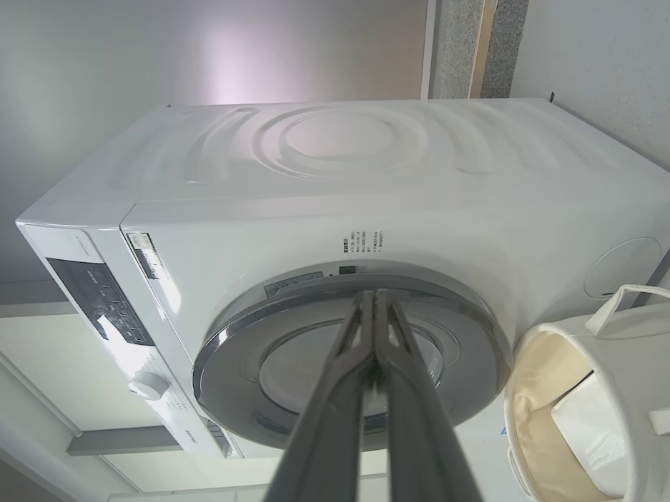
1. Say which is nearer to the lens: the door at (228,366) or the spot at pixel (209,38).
The door at (228,366) is the nearer one.
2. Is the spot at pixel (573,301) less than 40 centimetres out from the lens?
nope
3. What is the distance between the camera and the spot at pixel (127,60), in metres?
Close to 1.145 metres.
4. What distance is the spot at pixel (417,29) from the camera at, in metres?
1.098 metres from the camera.
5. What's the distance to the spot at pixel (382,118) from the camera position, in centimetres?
Looks like 64.4 centimetres.
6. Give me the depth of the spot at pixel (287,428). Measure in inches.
Its depth is about 24.7 inches.
